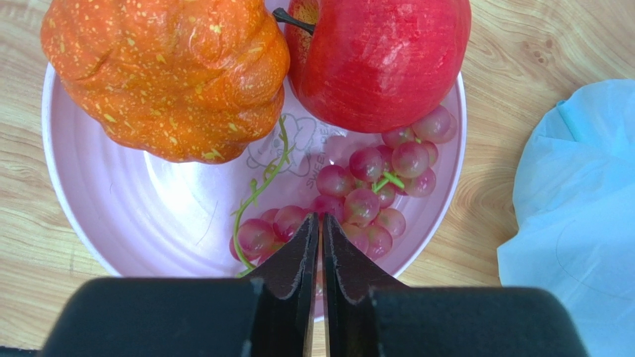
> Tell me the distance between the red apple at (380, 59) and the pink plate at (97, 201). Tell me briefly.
Straight line: 14.1 cm.
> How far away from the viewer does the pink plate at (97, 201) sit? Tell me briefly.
Maybe 15.0 cm.
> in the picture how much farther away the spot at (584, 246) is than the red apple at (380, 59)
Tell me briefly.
About 4.2 cm further away.
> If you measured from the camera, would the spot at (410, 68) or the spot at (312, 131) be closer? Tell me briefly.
The spot at (410, 68), by the look of it.
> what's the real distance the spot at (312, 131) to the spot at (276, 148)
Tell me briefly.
It comes to 2.3 cm.
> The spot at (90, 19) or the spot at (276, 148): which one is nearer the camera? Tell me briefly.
The spot at (90, 19) is in front.
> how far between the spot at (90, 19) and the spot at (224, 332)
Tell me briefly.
Around 10.3 cm, point to point.
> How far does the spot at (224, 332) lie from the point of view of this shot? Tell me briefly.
Roughly 3.0 cm.
